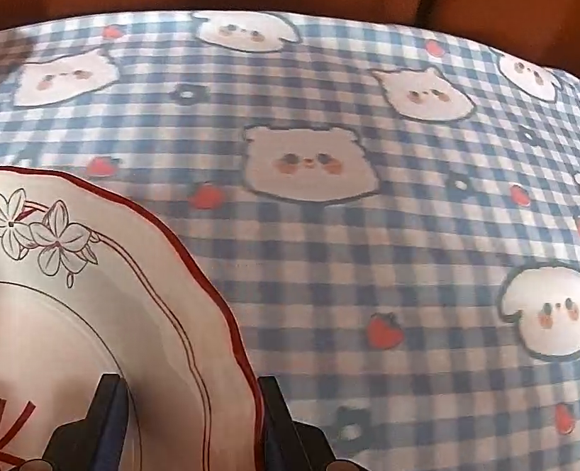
By my estimate, the surface at (381, 106) is 37.0 centimetres from the camera.
In camera coordinates, the surface at (13, 115) has a depth of 30.6 centimetres.
For the surface at (308, 405) versus the surface at (342, 0), the deeper object is the surface at (342, 0).
The camera depth at the surface at (152, 301) is 11.1 centimetres.
Looking at the surface at (313, 400) and the surface at (380, 130), what sits nearer the lens is the surface at (313, 400).
The estimated distance from the surface at (152, 301) to the surface at (13, 115) is 30.1 centimetres.
